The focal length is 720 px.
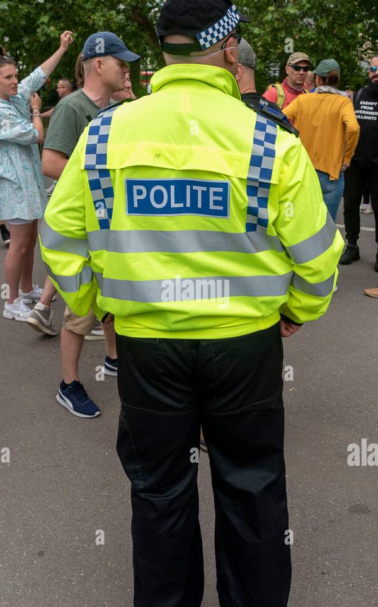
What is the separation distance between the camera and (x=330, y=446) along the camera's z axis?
3.72 metres

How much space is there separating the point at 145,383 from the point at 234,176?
64 cm

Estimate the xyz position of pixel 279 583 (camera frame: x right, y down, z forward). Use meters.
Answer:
(0.28, 0.88, 2.23)

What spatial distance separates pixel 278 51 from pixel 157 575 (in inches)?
422

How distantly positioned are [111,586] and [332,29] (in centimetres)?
1107

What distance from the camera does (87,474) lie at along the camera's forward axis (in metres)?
3.49

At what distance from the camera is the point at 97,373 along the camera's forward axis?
4.68m

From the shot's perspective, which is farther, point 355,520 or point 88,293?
point 355,520

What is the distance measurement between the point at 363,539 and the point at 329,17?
10500 mm

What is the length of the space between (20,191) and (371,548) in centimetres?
374

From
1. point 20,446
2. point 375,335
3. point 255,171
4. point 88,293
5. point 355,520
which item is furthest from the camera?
point 375,335

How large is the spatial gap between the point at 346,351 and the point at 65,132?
239 centimetres

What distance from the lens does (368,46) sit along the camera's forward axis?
17153mm

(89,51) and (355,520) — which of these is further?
(89,51)

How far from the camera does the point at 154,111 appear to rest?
76.7 inches

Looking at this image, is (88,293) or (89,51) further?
(89,51)

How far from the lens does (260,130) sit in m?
1.93

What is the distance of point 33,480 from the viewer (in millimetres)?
3459

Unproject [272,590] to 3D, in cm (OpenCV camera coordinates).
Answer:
(26, 90, 221)

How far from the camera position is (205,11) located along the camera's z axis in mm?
1926

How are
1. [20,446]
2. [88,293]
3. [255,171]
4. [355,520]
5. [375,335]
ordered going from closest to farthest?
[255,171]
[88,293]
[355,520]
[20,446]
[375,335]

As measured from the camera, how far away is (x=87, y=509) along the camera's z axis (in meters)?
3.20

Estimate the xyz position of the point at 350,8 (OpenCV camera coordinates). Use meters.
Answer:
(2.67, -4.88, 11.95)
